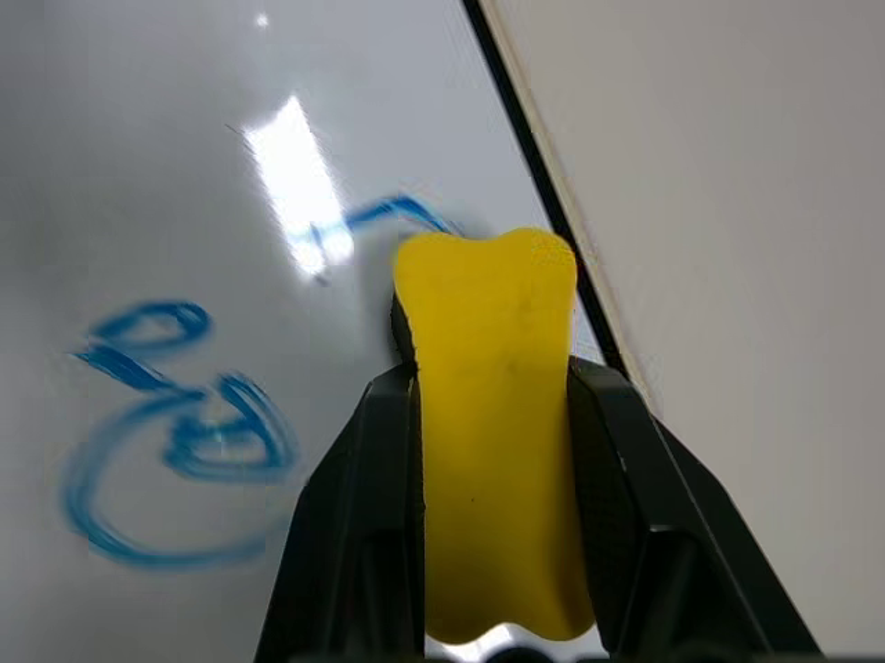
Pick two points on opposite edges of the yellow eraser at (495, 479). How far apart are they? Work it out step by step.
Actual size ≈ 6.0 cm
Edge pixels: (483, 240), (503, 622)
Apparent size = √((503 - 483)² + (622 - 240)²) = 383 px
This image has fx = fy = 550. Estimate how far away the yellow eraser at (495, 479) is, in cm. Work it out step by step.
Distance = focal length · actual size / apparent size = 550 · 6.0 / 383 = 8.6 cm
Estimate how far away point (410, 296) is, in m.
0.092
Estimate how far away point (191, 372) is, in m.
0.105
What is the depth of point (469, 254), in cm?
9.5
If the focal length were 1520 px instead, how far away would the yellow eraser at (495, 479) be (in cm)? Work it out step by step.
Distance = focal length · actual size / apparent size = 1520 · 6.0 / 383 = 23.8 cm
